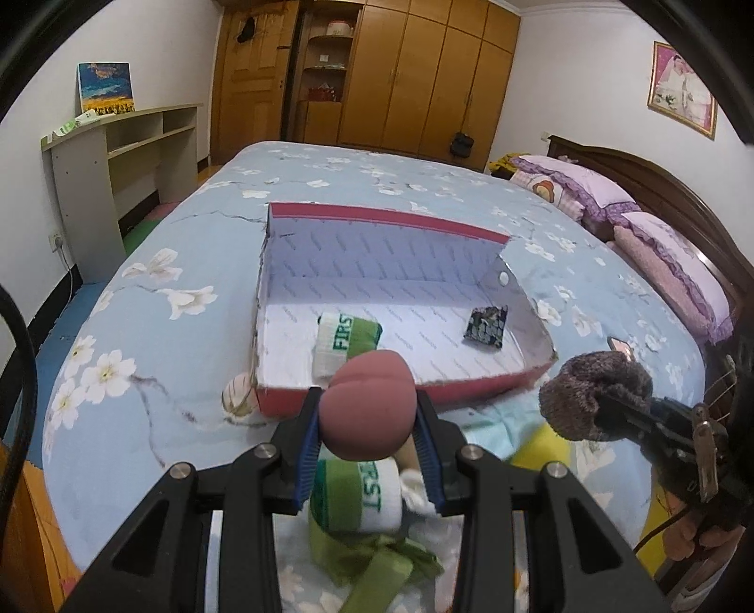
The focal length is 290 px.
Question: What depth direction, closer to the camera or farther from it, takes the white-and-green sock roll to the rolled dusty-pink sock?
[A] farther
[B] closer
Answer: [B]

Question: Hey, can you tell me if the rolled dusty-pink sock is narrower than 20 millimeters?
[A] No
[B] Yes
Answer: [A]

